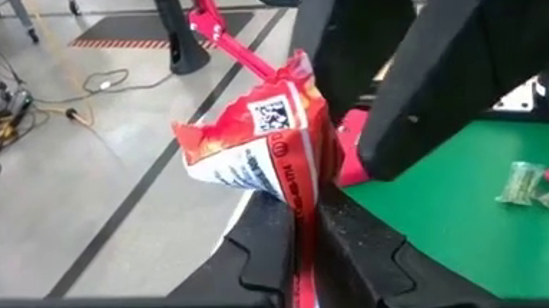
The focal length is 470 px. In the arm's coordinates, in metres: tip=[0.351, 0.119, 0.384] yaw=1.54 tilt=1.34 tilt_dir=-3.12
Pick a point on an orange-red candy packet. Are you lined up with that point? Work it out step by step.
Orange-red candy packet: at (264, 138)
Where the gripper would land if it went straight down: (303, 201)
Offset right in the picture: about -0.004 m
Offset up in the picture: about -0.002 m
Picture right, in the arm's axes = (cos(yaw), sin(yaw)) = (cos(1.54), sin(1.54)) = (0.031, 1.000)
Picture up, in the arm's axes = (-sin(yaw), cos(yaw)) = (-1.000, 0.031)
Move = offset right * picture right + offset up * picture up = -0.004 * (0.031, 1.000) + (-0.002) * (-1.000, 0.031) = (0.002, -0.004) m
Target = tip + move = (0.351, 0.119) + (0.002, -0.004) = (0.353, 0.115) m
Distance to move = sqrt(0.002^2 + (-0.004)^2) = 0.004 m
Lined up (within 0.02 m)? 0.004 < 0.02, so yes
